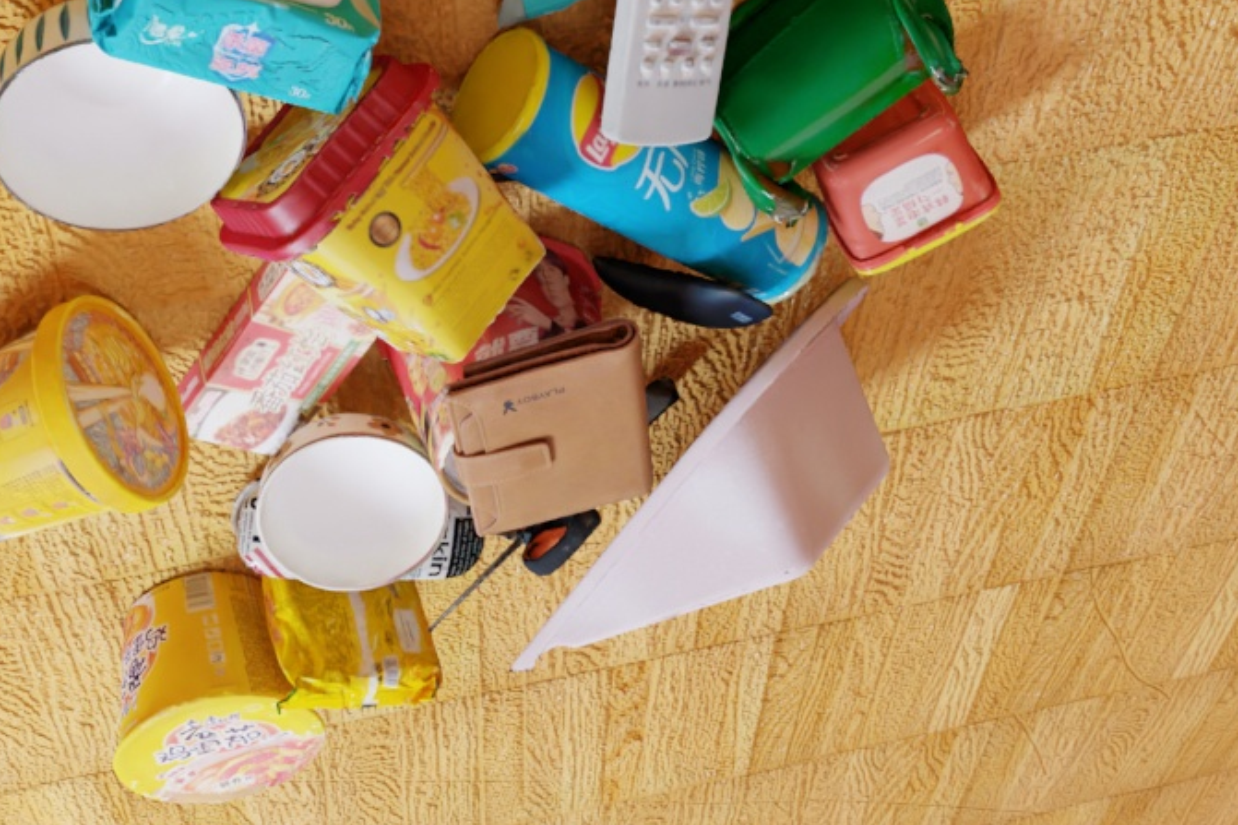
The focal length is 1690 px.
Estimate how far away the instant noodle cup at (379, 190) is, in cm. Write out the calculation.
Edge pixels: (271, 122), (516, 291)
Physical span ≈ 14.3 cm
Apparent span = √((516 - 271)² + (291 - 122)²) = 298 px
Distance = focal length · physical span / apparent span = 1690 · 14.3 / 298 = 81.1 cm
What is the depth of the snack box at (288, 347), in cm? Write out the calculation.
Edge pixels: (315, 289), (199, 442)
Physical span ≈ 11.0 cm
Apparent span = √((315 - 199)² + (442 - 289)²) = 192 px
Distance = focal length · physical span / apparent span = 1690 · 11.0 / 192 = 96.8 cm
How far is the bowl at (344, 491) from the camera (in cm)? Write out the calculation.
Edge pixels: (248, 512), (449, 512)
Physical span ≈ 12.0 cm
Apparent span = 449 - 248 = 201 px
Distance = focal length · physical span / apparent span = 1690 · 12.0 / 201 = 100.9 cm
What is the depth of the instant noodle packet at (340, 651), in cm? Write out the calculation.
Edge pixels: (271, 642), (433, 642)
Physical span ≈ 10.6 cm
Apparent span = 433 - 271 = 162 px
Distance = focal length · physical span / apparent span = 1690 · 10.6 / 162 = 110.6 cm
